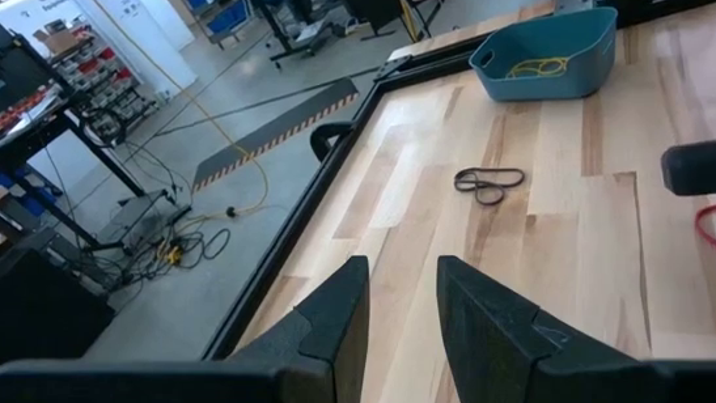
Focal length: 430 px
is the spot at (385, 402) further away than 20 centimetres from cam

yes

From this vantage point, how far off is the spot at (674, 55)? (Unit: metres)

0.446 metres

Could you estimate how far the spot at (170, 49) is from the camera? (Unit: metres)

5.573 metres

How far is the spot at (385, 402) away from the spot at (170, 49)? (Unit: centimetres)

620.2 centimetres

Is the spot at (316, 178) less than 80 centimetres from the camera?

yes

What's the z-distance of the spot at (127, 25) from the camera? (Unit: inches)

205.3 inches

